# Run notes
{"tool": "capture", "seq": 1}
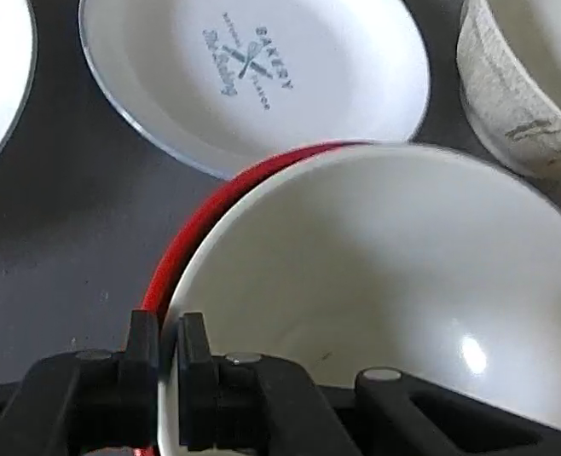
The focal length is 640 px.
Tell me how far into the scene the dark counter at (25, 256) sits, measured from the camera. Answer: 24.3 cm
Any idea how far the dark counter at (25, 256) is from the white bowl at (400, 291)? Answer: 14.8 cm
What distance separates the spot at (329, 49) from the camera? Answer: 32.8 cm
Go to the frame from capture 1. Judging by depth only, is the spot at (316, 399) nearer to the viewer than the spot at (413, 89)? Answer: Yep
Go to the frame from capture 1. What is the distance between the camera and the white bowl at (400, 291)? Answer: 22.9 cm
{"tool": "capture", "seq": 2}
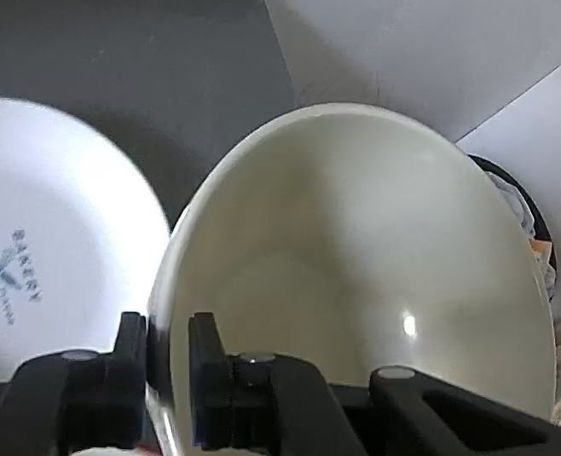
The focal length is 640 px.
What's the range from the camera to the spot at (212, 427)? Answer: 10.5 cm
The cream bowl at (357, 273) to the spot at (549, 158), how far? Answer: 76.2 cm
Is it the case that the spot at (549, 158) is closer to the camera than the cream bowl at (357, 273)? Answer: Nope
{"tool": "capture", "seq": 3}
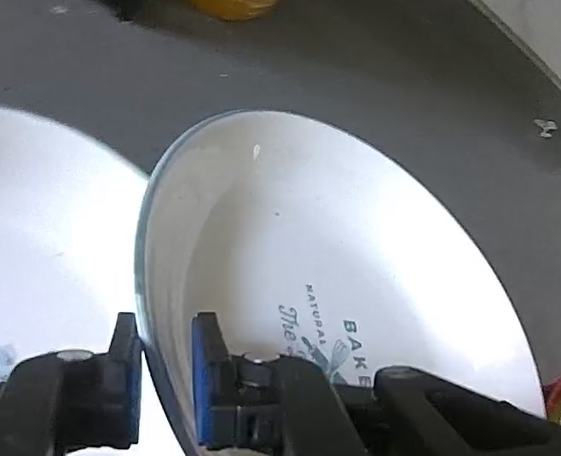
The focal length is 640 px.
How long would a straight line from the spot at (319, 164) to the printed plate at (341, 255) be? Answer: 3.3 cm
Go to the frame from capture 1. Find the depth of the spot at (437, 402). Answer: 9.3 cm
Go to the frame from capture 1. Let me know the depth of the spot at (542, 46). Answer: 36.8 cm
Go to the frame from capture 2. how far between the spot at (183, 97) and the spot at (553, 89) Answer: 66.1 cm
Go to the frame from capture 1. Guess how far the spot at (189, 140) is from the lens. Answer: 26.9 cm
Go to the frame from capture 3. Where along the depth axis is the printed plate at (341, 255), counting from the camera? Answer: 22.5 cm
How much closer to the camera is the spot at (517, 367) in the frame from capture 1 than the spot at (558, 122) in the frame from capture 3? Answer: 45.7 cm
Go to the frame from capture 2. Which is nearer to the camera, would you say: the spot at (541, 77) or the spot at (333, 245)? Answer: The spot at (333, 245)
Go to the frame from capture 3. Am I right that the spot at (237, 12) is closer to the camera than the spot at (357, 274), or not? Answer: Nope
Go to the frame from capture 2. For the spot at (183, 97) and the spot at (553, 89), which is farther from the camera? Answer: The spot at (553, 89)
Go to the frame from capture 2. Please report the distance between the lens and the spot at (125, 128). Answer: 38.8 cm
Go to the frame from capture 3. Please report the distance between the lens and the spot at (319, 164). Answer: 22.1 cm
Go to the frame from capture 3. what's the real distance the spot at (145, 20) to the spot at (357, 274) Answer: 20.0 cm
